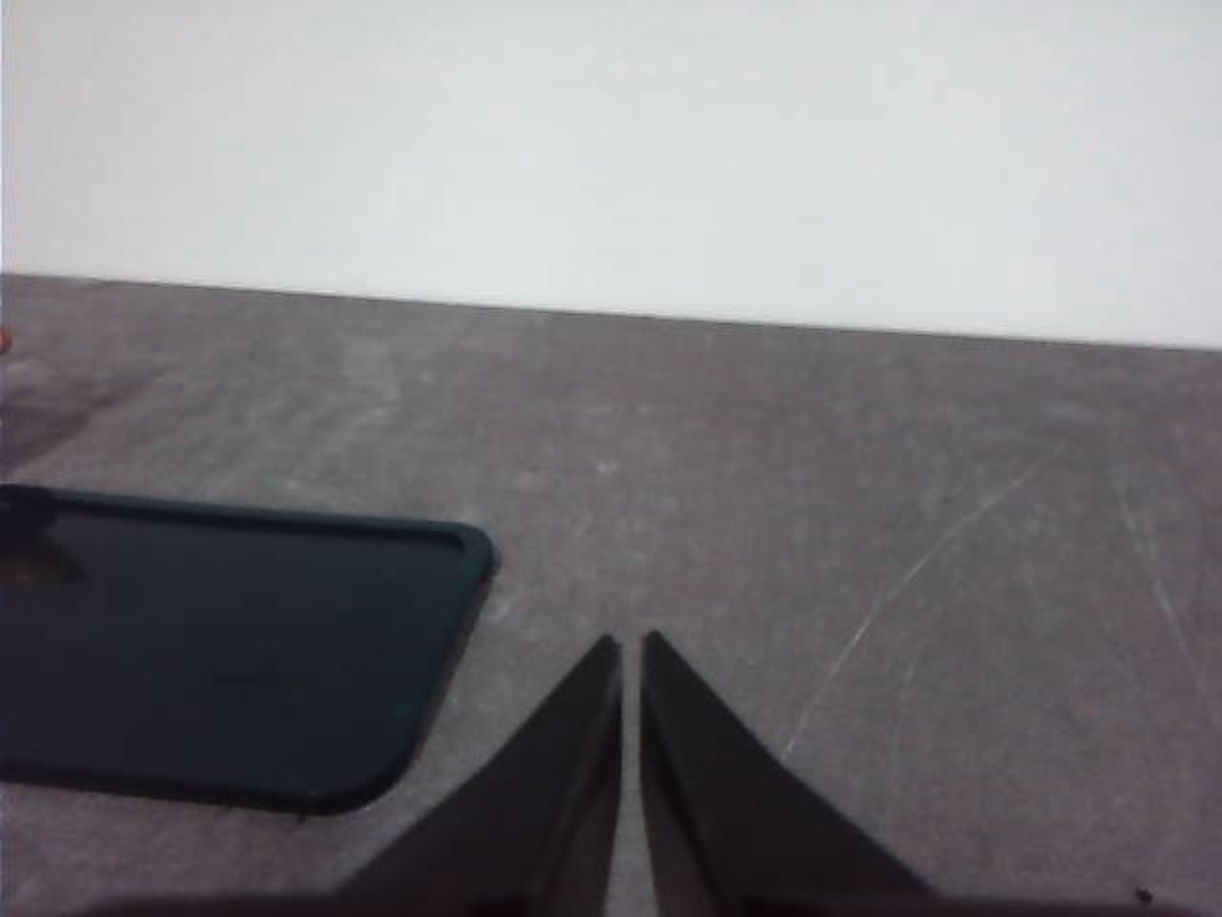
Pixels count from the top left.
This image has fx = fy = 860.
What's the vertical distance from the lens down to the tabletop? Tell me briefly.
The camera is at 0.230m.
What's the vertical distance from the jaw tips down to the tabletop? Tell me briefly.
The drop is 0.146m.
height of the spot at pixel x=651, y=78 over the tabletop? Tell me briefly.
It's 0.182m up.
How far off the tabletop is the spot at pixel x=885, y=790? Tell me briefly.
It's 0.000m up.
